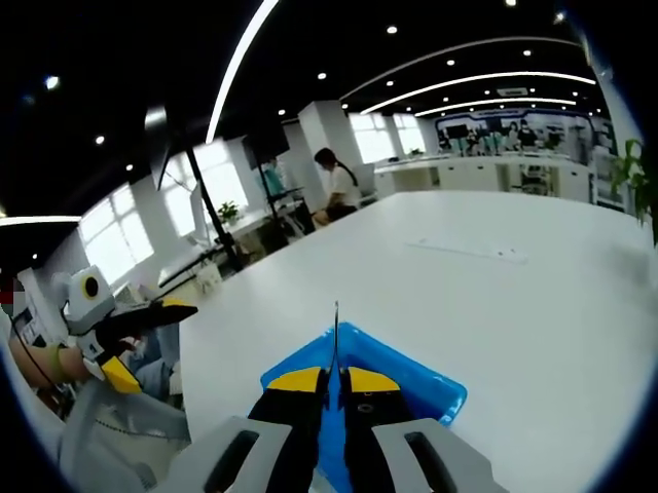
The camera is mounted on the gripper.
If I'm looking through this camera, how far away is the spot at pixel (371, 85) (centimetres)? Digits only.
320.9
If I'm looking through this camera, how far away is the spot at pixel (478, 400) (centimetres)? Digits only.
14.6
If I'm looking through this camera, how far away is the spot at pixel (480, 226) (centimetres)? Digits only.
47.6
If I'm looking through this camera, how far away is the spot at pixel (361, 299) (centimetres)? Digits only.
37.2
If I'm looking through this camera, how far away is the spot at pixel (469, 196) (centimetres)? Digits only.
73.6
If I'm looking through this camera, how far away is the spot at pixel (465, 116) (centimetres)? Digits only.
396.0
